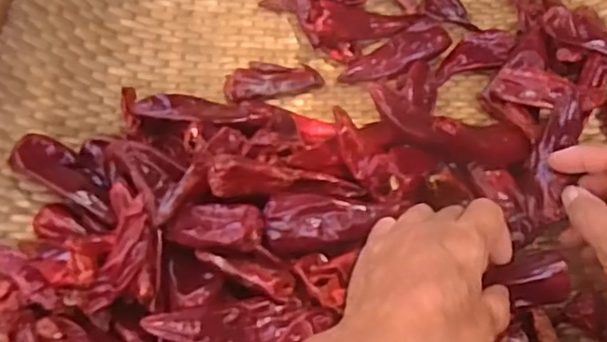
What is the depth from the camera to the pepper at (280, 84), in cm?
50.6
